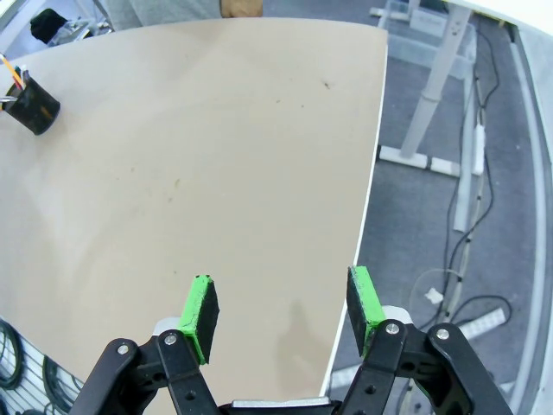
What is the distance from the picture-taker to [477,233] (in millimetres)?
1124

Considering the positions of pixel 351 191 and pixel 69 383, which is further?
pixel 69 383

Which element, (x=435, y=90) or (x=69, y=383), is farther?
(x=69, y=383)

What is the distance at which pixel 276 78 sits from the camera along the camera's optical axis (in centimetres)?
39.8

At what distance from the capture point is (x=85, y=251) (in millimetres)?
365

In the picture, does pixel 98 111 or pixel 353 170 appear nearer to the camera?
pixel 353 170

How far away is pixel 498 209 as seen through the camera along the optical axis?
3.724 ft

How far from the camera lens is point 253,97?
0.393 meters

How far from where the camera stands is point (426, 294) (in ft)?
3.596

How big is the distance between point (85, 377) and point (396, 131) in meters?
1.414

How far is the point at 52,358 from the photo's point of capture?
32.5 cm

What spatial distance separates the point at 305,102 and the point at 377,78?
10.4cm

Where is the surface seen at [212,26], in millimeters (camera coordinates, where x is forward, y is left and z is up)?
(461, 111, 320)

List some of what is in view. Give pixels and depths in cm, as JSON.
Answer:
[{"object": "table", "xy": [217, 173], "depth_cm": 36.6}, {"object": "pen holder", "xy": [34, 105], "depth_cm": 41.3}]

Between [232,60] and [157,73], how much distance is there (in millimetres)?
128

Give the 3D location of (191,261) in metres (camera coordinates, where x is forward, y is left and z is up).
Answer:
(0.337, 0.095, -0.053)

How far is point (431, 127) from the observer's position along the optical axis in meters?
1.310

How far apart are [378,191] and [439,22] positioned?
116.2 cm
